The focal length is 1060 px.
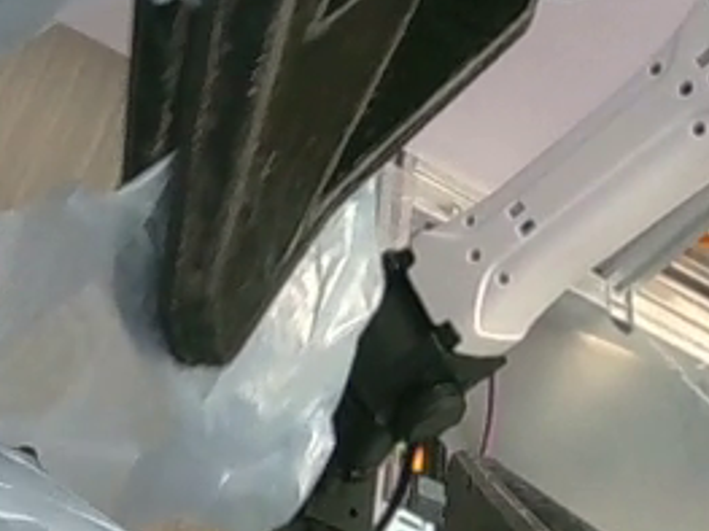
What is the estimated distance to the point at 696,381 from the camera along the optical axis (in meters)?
0.91

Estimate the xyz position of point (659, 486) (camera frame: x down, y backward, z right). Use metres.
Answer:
(0.165, -0.795, 0.225)

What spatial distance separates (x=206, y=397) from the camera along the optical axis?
0.401 feet

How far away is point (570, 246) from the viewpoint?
50.3cm

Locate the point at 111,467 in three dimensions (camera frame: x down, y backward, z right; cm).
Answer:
(2.4, -12.1, -2.9)

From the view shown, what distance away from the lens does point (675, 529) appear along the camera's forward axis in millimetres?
778

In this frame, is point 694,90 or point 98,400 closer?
point 98,400

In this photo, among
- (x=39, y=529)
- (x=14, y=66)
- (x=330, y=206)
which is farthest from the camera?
(x=14, y=66)

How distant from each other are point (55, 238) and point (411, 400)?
0.45 meters

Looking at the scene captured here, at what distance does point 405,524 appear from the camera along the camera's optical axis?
0.64 m

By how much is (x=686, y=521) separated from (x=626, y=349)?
15.6 cm

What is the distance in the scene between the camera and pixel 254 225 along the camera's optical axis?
115 millimetres

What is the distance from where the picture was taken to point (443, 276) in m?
0.53

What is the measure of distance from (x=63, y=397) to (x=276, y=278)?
0.03 m

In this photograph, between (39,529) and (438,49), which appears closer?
(39,529)

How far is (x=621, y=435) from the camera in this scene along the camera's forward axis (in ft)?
2.66

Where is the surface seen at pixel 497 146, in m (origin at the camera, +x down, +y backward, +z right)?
(-0.094, -0.876, 0.113)

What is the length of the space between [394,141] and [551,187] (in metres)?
0.37

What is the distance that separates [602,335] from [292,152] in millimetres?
788

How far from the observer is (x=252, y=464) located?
12.9cm

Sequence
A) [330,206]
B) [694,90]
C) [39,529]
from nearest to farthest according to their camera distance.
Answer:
1. [39,529]
2. [330,206]
3. [694,90]

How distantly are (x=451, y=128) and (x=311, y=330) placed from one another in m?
0.74
